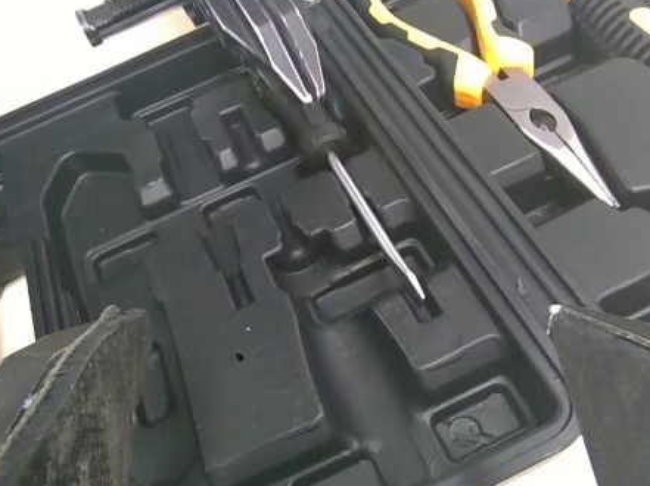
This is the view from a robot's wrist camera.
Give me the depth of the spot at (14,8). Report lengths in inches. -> Looks like 14.7 inches.
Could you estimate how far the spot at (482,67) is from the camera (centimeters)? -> Close to 22.8 centimeters.
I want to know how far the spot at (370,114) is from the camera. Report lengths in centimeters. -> Approximately 22.7 centimeters.
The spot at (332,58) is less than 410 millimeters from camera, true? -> Yes
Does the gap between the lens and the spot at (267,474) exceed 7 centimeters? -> Yes
